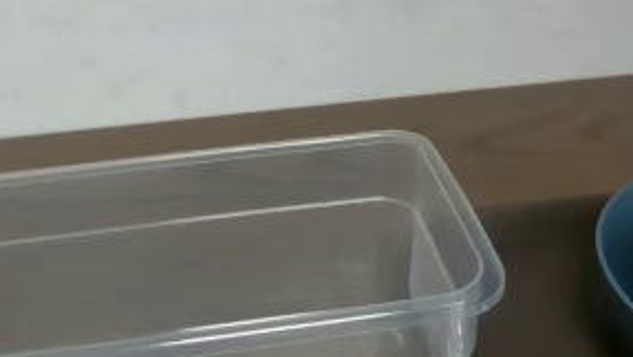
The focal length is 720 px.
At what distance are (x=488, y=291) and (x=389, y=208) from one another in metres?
0.12

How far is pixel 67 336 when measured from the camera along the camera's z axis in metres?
0.37

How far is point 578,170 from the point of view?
49.3cm

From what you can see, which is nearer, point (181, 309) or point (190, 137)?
point (181, 309)

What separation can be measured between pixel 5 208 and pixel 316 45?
1.094 feet

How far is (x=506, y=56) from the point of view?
62.2cm

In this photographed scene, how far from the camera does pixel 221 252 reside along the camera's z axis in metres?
0.35

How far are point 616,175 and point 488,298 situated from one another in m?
0.30

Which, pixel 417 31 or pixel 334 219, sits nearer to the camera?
pixel 334 219

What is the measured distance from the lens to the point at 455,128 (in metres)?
0.57

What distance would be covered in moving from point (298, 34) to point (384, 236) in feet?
0.96

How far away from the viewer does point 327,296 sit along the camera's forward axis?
0.37 metres

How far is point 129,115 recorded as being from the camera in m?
0.62

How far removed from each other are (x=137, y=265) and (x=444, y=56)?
0.36 metres

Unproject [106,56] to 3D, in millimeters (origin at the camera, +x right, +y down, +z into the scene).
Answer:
(-170, -99, 595)

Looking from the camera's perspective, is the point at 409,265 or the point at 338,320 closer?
the point at 338,320

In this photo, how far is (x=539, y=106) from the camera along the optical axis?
23.28 inches

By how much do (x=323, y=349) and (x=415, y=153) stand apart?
0.12 meters

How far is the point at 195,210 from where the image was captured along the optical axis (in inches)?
13.41

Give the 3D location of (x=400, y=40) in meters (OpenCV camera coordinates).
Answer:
(0.071, -0.115, 0.609)

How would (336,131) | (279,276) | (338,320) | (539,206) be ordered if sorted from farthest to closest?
(336,131) > (539,206) > (279,276) > (338,320)

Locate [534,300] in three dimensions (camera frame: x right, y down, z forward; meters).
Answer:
(0.115, 0.065, 0.372)

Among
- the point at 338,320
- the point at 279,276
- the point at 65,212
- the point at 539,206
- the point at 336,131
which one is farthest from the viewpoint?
the point at 336,131
